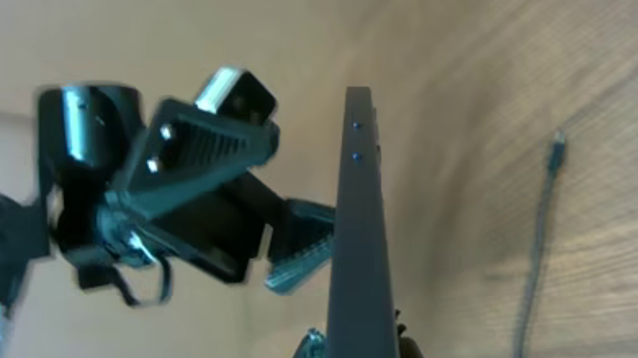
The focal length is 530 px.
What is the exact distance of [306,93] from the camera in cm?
89.1

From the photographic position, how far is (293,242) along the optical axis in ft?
1.20

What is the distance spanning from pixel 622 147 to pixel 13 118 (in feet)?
3.19

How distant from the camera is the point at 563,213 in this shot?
0.39 metres

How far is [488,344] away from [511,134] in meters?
0.18

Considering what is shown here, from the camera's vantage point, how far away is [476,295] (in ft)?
1.53

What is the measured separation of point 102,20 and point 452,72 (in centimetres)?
47.4

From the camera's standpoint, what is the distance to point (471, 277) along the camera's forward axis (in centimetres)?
47.2

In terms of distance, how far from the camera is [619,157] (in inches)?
13.57

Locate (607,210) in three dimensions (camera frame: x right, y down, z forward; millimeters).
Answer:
(201, 22, 349)

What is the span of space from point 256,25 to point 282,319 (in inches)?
18.49

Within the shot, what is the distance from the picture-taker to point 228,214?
0.36 meters

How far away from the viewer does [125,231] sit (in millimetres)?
346

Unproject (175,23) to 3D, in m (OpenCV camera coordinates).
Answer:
(-0.190, -0.210, 0.735)

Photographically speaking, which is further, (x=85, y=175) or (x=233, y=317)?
(x=233, y=317)

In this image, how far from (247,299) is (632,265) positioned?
83.0 centimetres

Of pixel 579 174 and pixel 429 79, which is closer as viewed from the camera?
pixel 579 174

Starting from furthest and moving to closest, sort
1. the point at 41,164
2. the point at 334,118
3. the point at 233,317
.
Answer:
the point at 233,317 → the point at 334,118 → the point at 41,164

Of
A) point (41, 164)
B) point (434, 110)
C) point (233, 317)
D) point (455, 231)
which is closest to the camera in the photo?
point (41, 164)

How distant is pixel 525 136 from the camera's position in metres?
0.43

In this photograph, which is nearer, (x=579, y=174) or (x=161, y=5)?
(x=579, y=174)

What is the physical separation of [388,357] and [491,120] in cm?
43.9

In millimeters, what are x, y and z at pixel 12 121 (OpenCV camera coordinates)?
(-533, -101, 987)
